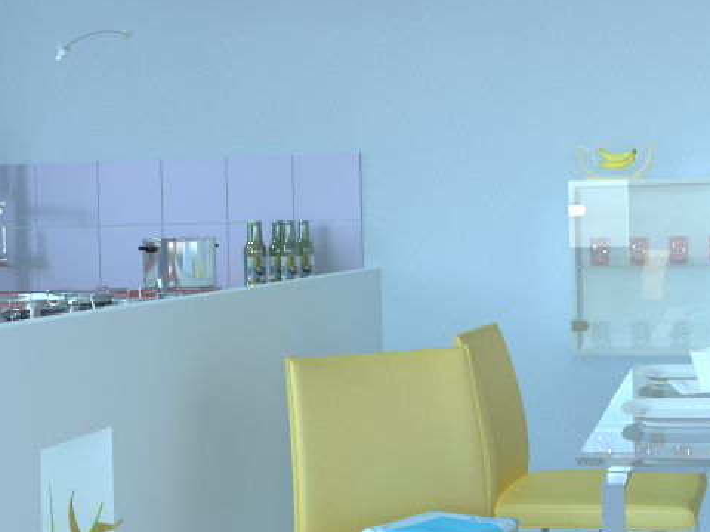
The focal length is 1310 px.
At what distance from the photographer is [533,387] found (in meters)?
3.53

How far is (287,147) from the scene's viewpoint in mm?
3697

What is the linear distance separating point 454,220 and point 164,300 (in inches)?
55.5

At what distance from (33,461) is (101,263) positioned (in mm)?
2034

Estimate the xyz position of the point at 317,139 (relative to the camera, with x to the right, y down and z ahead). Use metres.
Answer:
(-0.10, -0.35, 3.67)

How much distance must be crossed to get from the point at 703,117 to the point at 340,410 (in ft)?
5.19

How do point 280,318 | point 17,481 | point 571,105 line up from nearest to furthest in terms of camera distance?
point 17,481 < point 280,318 < point 571,105

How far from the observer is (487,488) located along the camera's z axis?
2340 mm

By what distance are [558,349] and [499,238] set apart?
34 cm

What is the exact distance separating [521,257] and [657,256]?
41 cm

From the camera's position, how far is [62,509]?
2.11m

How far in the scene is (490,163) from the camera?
3540 millimetres

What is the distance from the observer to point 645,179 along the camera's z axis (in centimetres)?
327

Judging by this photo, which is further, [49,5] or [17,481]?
[49,5]

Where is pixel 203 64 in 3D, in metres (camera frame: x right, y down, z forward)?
(-0.43, -0.57, 3.76)

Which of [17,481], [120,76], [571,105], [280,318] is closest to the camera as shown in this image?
[17,481]

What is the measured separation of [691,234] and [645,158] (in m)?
0.28

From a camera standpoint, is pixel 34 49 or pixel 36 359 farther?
pixel 34 49

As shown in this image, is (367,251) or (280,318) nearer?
(280,318)

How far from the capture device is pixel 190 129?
12.4 feet

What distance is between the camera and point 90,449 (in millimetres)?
2092

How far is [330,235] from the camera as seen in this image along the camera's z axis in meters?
3.66

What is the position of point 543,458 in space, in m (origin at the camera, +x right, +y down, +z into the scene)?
(0.51, 0.52, 3.53)
